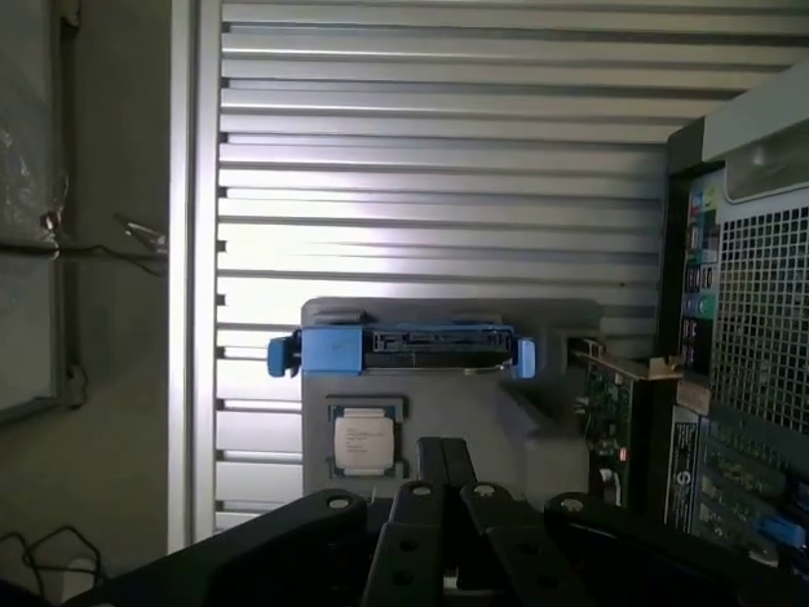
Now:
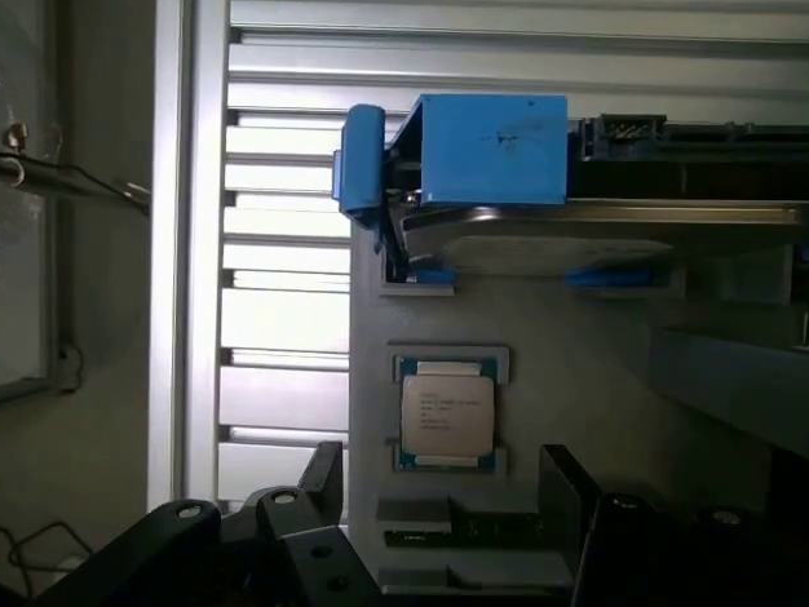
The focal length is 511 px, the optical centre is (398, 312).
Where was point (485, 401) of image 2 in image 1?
[387, 433]
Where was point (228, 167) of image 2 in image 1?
[219, 279]
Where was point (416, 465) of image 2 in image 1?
[345, 475]
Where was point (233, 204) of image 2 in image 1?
[223, 303]
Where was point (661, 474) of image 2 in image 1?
[506, 478]
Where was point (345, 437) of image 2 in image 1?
[300, 456]
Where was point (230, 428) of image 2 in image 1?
[224, 451]
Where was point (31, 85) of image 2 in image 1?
[41, 138]
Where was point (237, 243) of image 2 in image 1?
[227, 329]
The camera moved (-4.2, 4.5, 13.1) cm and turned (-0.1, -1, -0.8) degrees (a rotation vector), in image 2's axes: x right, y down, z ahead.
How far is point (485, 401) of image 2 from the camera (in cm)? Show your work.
In image 1: (387, 433)
Lens distortion: small
Corrected for the turn = (387, 433) rotated by (0.1, 1, 0.8) degrees = (394, 432)
Disparity in x = 394 - 485 = -91 px
Pixels from centre = 394 - 398 = -4 px
Depth = (focal length × move right - pixels from centre × move ahead) / disparity = (511 × (-4.2) - (-4) × 13.1) / (-91) = (-2146.2 - (-52.4)) / (-91) = -2093.8 / (-91) = 23.0 cm
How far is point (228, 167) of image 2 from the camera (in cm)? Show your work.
In image 1: (219, 279)
Lens distortion: small
Corrected for the turn = (219, 279) rotated by (0.1, 1, 0.8) degrees = (229, 276)
Disparity in y = 276 - 167 = 109 px
Pixels from centre = 276 - 312 = -36 px
Depth = (focal length × move down - pixels from centre × move ahead) / disparity = (511 × 4.5 - (-36) × 13.1) / 109 = (2299.5 - (-471.6)) / 109 = 2771.1 / 109 = 25.4 cm
